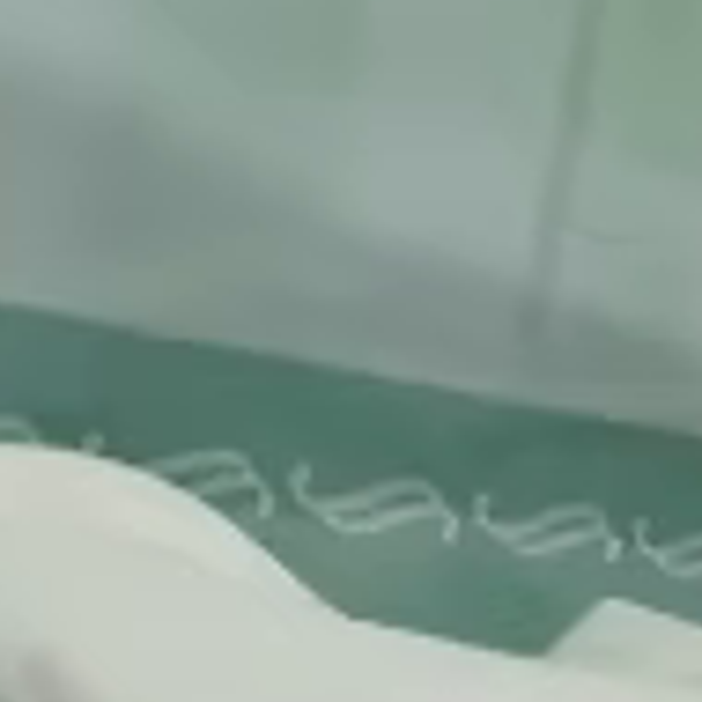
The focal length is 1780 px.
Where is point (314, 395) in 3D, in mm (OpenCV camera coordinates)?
(-5, 7, 264)

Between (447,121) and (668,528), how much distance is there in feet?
0.272

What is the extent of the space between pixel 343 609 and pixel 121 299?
0.061 meters

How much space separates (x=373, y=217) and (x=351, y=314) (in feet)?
0.048

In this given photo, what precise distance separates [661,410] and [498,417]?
3.5 centimetres

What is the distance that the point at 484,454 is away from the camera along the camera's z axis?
0.928 ft

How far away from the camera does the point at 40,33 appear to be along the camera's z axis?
235 mm

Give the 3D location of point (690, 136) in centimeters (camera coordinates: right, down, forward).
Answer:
(5.6, -3.5, 30.3)

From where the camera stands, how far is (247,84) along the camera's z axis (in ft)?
0.831

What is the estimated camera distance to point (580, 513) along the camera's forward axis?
0.969 feet

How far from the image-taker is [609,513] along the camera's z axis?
0.982ft

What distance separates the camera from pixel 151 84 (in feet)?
0.803

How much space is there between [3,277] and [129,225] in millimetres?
20

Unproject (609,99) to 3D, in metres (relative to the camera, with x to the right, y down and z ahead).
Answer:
(0.041, -0.040, 0.292)

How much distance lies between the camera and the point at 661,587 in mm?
307

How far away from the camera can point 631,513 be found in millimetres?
302

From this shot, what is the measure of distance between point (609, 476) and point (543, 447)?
0.052ft

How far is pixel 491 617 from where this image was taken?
286 mm
